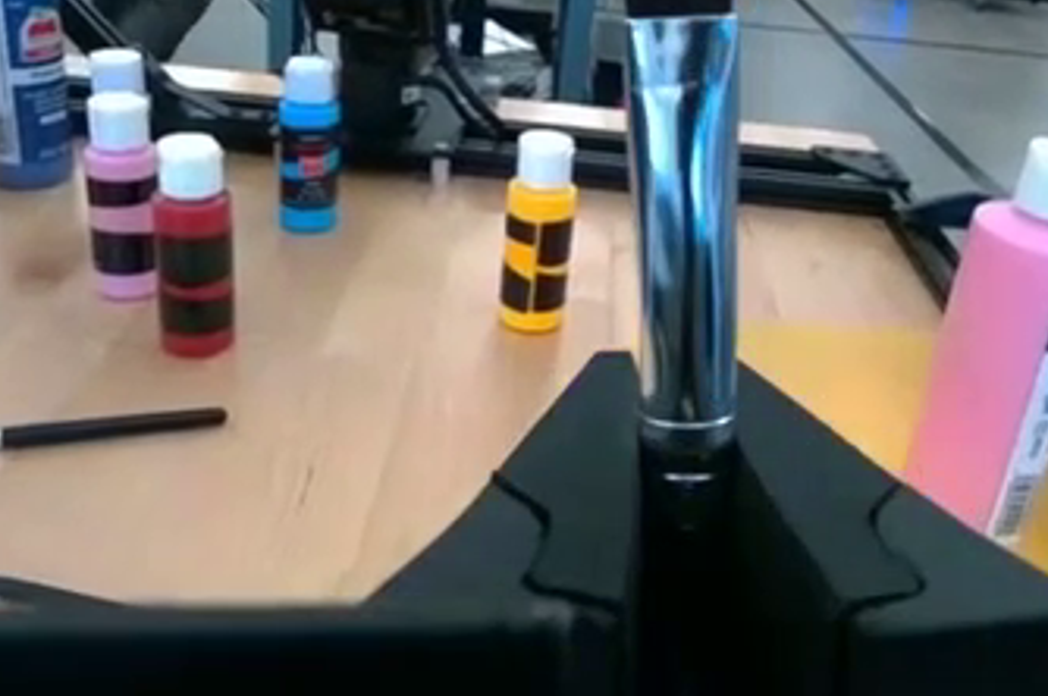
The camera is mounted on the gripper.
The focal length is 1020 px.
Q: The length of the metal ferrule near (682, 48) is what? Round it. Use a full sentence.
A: The estimated length of the metal ferrule near (682, 48) is 3 cm.
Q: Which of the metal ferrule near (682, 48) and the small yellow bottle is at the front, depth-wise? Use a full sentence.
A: In the depth comparison of the metal ferrule near (682, 48) and the small yellow bottle, the closer one is the metal ferrule.
